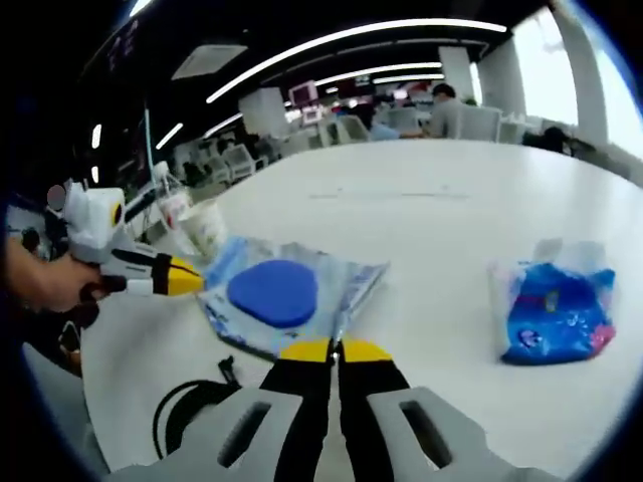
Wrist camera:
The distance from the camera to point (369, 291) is 0.5 feet.
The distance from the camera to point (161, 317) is 0.7 feet.
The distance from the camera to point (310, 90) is 8.7 feet.
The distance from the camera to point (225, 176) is 10.4 feet.
